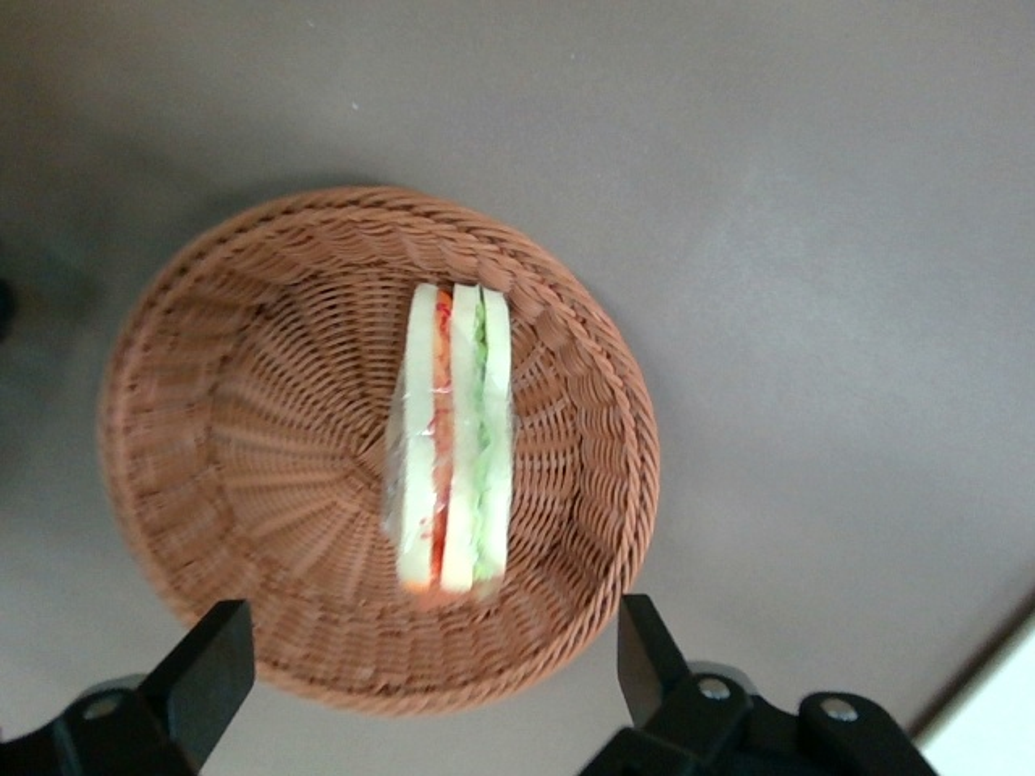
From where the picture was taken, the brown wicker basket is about 36 cm away.
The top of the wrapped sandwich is 13 cm above the table.
